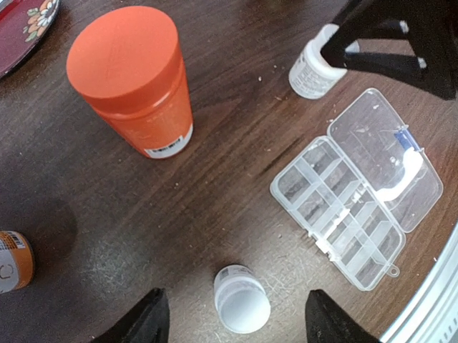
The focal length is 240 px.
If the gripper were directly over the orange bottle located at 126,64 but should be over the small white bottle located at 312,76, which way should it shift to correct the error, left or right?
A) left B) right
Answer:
B
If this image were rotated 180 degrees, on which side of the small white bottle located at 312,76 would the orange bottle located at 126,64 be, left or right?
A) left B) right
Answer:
B
